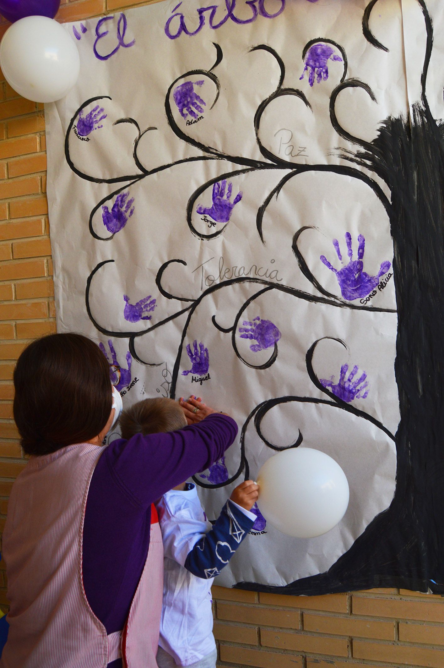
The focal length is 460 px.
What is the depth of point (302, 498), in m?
1.03
